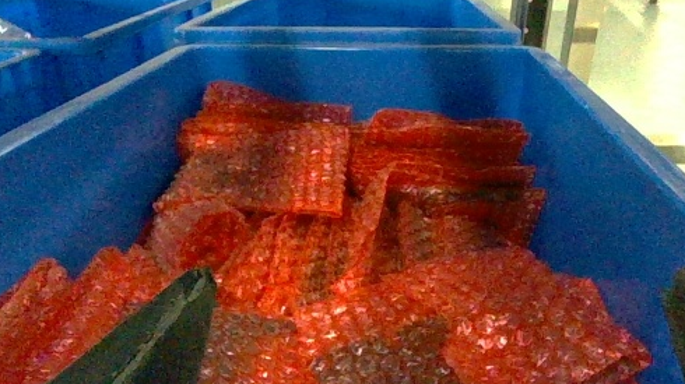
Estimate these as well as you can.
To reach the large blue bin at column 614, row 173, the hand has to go right.
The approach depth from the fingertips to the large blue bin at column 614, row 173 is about 18.4 centimetres.
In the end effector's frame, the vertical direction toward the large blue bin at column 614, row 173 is down.
